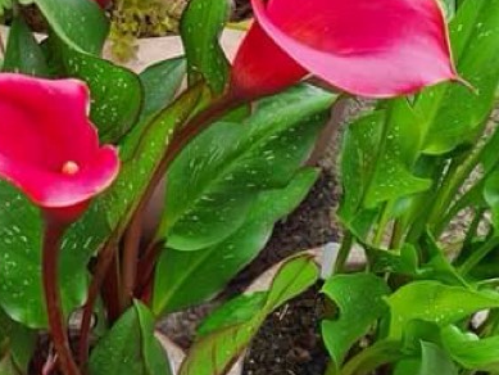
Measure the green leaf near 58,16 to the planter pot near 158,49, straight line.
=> About 271 mm.
